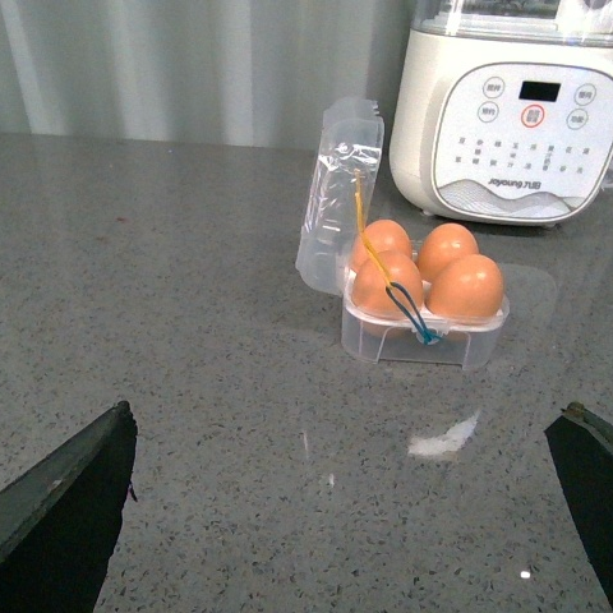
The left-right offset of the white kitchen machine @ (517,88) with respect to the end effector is 17.5 centimeters to the right.
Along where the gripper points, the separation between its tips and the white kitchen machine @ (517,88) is 37.8 centimeters.
